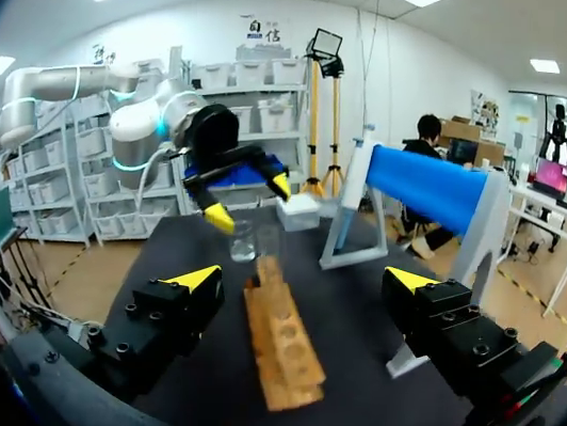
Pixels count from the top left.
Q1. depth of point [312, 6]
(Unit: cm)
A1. 177.6 centimetres

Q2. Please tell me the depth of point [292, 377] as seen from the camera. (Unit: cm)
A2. 17.9 centimetres

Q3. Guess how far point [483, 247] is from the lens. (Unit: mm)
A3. 144 millimetres

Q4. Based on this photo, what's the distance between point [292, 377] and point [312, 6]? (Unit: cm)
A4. 300.6 centimetres

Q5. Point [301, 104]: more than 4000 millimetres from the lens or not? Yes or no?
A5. no

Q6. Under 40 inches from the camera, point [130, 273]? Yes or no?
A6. yes

